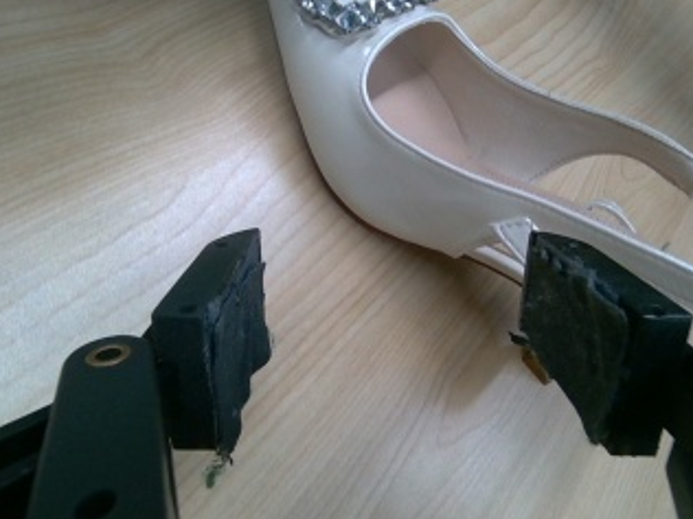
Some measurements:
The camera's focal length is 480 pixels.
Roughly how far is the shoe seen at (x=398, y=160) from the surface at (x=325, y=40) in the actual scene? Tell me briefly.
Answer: About 5.2 cm apart.
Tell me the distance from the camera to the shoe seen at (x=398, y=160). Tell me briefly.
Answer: Its depth is about 15.6 cm.
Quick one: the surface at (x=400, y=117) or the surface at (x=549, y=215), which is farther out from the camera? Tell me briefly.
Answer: the surface at (x=400, y=117)
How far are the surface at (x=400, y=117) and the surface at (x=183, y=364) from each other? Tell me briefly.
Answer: Approximately 16.4 cm.
